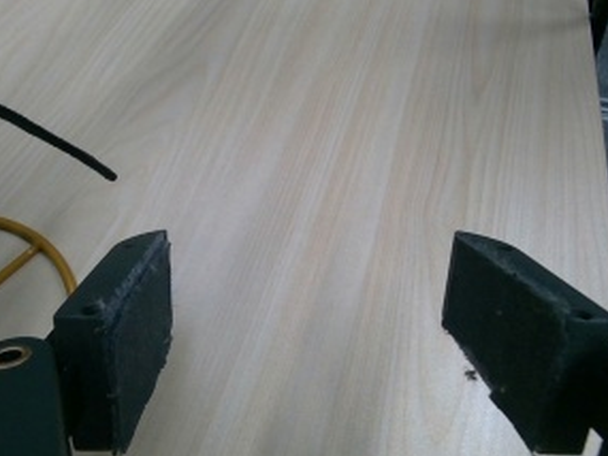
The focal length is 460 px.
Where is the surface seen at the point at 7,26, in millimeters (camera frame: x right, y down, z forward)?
(-217, -148, 323)

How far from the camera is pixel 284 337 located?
0.189 metres

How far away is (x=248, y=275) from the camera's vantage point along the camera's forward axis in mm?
206

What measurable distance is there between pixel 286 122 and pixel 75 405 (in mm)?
220

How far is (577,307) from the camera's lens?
74 mm

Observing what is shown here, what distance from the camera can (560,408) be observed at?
7.6 centimetres

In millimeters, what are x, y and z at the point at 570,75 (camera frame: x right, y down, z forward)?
(163, -94, 297)

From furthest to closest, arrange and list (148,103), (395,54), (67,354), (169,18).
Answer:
(169,18) > (395,54) > (148,103) > (67,354)

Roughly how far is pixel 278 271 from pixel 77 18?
10.36 inches

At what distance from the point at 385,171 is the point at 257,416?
138 millimetres

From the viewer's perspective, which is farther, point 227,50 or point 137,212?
point 227,50

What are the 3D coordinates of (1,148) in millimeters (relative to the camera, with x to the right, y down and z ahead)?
(-172, -45, 249)

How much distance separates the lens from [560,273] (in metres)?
0.212

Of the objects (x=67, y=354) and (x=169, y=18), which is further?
(x=169, y=18)

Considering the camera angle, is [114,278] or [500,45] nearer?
[114,278]

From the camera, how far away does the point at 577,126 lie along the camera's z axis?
0.884ft

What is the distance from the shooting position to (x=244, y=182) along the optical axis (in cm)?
23.9

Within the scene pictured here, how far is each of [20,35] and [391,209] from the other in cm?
29.1

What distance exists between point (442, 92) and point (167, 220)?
7.07 inches

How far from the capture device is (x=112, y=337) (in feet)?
0.220

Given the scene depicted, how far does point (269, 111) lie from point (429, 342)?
0.157m

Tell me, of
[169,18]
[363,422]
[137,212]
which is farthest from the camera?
[169,18]

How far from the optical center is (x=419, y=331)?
0.634ft
